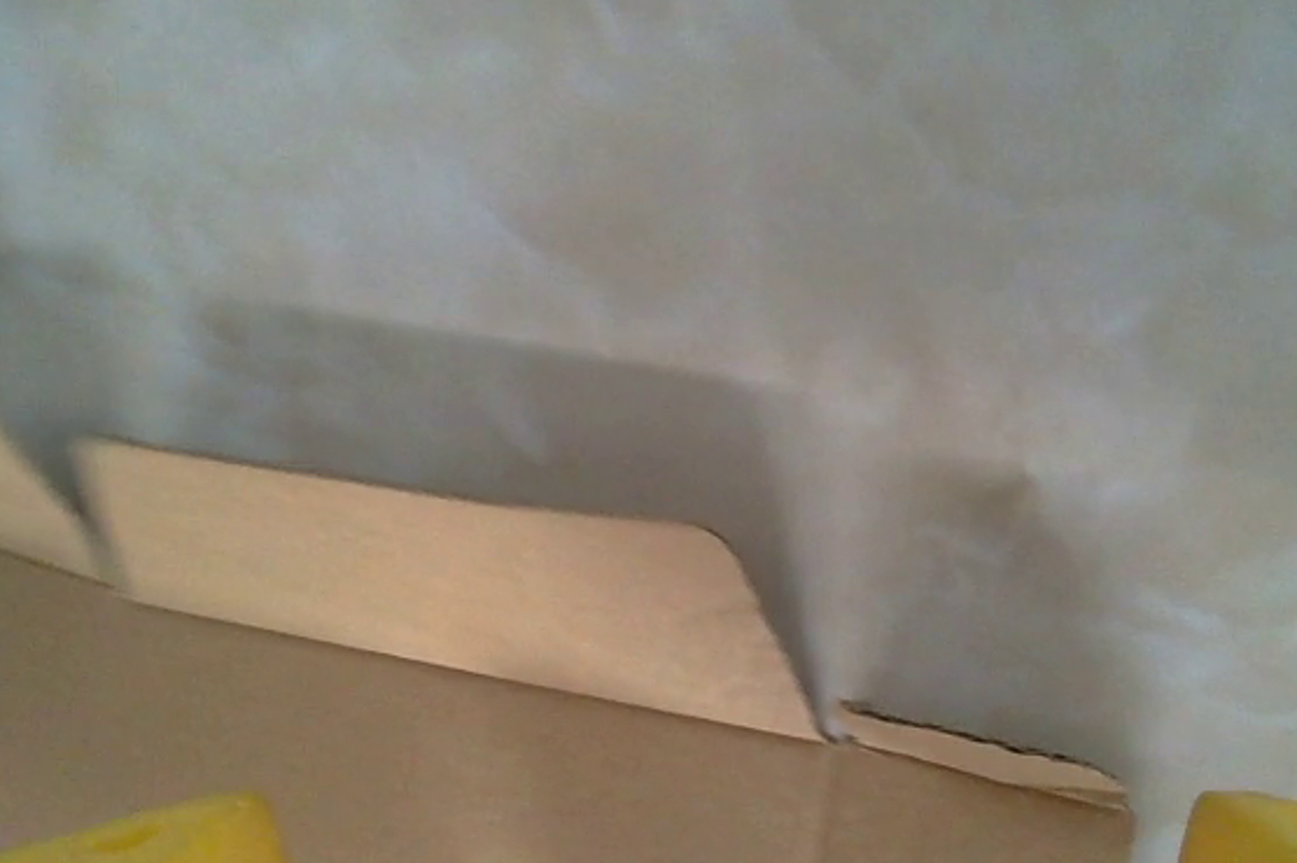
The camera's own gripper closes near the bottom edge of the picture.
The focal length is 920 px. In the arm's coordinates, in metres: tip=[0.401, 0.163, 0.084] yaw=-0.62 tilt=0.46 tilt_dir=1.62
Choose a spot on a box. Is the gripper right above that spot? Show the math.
Box: pixel (596, 833)
Where the gripper would land: (848, 660)
Gap right in the picture ≈ -0.049 m
Gap up in the picture ≈ -0.038 m
Picture right, in the arm's axes = (cos(yaw), sin(yaw)) = (cos(-0.62), sin(-0.62)) = (0.814, -0.581)
Picture up, in the arm's axes = (-sin(yaw), cos(yaw)) = (0.581, 0.814)
Move = gap right × picture right + gap up × picture up = -0.049 × (0.814, -0.581) + (-0.038) × (0.581, 0.814) = (-0.062, -0.002) m
Target = tip + move = (0.401, 0.163) + (-0.062, -0.002) = (0.339, 0.161) m
Length of the move = √((-0.062)² + (-0.002)²) = 0.062 m
Lined up (within 0.02 m)? 0.062 ≥ 0.02, so no
